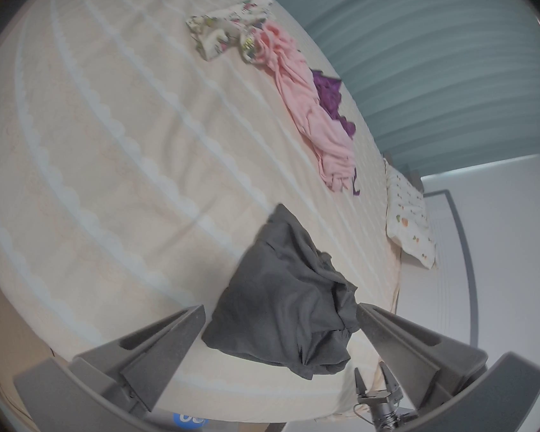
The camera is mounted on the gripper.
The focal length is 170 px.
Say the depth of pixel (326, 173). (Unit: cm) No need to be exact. Approx. 35 centimetres
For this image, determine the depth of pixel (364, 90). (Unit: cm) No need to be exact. Approx. 103 centimetres
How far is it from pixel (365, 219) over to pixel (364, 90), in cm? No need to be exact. Approx. 123 centimetres
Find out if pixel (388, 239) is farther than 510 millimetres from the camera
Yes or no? Yes
